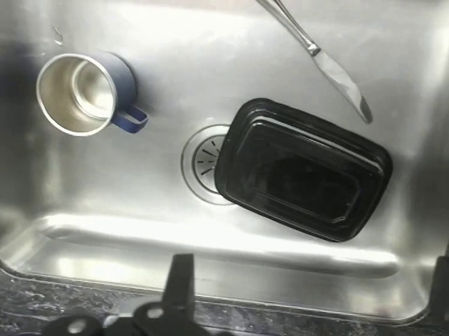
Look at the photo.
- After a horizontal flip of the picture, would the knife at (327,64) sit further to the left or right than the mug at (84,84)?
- Left.
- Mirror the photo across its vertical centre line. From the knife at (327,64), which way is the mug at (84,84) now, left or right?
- Right.
